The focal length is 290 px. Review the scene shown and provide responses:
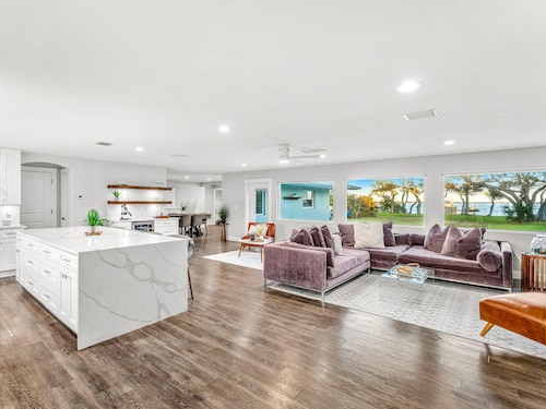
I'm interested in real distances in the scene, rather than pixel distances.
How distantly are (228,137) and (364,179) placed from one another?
13.5 feet

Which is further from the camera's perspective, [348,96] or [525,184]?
[525,184]

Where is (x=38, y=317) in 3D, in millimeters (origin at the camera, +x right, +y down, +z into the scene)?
(-2731, 1323, 3104)

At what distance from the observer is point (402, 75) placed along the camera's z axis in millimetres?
2364

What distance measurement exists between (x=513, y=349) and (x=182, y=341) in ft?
10.3

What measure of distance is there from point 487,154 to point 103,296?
6.83 m

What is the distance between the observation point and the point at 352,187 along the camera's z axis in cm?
755

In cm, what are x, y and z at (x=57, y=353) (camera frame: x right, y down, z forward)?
(-194, 135, 241)

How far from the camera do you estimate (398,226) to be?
22.5 ft

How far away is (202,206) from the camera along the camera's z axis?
15233 mm

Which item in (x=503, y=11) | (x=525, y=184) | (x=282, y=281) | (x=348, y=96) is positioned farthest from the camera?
(x=525, y=184)

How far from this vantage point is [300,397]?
2.11 meters

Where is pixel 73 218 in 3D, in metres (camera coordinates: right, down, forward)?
(-4.73, 0.34, 6.40)

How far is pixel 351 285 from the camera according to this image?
195 inches

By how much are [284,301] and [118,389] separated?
94.4 inches

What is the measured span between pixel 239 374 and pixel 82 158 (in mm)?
6426

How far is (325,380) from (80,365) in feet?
6.64

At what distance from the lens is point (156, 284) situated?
125 inches

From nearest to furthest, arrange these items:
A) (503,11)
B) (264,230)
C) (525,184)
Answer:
(503,11) → (525,184) → (264,230)

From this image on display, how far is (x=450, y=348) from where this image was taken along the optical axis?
9.64 feet

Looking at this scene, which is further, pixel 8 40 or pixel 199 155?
pixel 199 155

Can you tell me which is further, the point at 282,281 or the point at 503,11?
the point at 282,281

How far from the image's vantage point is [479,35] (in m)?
1.84
